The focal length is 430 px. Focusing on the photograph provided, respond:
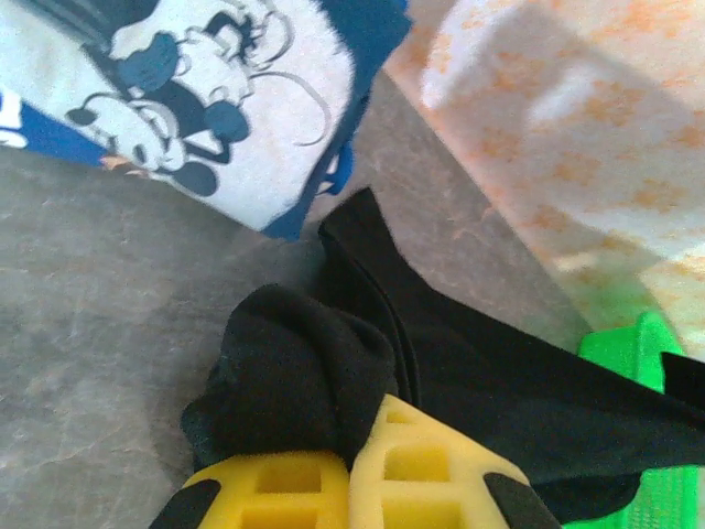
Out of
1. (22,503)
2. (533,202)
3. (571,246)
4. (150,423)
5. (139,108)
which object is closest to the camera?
(139,108)

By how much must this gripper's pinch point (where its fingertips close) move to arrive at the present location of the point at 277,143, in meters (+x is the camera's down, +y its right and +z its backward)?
(-0.104, -0.041, -0.152)

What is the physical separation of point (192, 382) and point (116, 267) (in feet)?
0.307

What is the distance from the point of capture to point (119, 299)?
27.9 centimetres

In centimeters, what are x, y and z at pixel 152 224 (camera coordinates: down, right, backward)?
(-2.8, -13.4, -29.7)

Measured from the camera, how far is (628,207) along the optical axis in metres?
0.521

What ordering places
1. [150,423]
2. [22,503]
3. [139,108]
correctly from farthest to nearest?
[150,423] > [22,503] > [139,108]

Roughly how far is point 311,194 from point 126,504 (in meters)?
0.227

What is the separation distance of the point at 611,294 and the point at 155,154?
2.250 ft

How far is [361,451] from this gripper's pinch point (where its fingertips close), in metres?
0.023

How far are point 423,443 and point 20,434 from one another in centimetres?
26.5

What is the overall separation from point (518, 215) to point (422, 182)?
190 mm

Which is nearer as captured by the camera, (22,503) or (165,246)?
(22,503)

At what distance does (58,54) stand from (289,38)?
11.0cm

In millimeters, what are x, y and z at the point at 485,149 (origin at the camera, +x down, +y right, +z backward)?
(-143, 170, -531)

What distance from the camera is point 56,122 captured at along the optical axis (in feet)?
0.753

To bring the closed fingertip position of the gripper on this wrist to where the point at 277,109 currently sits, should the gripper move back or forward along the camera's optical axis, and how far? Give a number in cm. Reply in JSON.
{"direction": "forward", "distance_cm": 14.7}

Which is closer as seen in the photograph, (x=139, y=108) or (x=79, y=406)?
(x=139, y=108)

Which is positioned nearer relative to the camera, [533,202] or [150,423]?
[150,423]

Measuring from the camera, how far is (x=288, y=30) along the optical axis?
232 mm

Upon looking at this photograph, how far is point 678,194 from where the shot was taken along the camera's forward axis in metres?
0.480

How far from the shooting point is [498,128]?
50.0cm

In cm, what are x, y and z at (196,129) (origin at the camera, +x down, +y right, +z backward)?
(-7.0, -7.7, -22.2)

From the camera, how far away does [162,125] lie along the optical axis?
8.49 inches

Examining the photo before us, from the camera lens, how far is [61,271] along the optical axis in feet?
0.854

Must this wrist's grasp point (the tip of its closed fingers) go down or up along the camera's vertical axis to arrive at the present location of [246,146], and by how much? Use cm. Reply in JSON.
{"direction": "up", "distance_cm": 10.0}

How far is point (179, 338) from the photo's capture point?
0.983ft
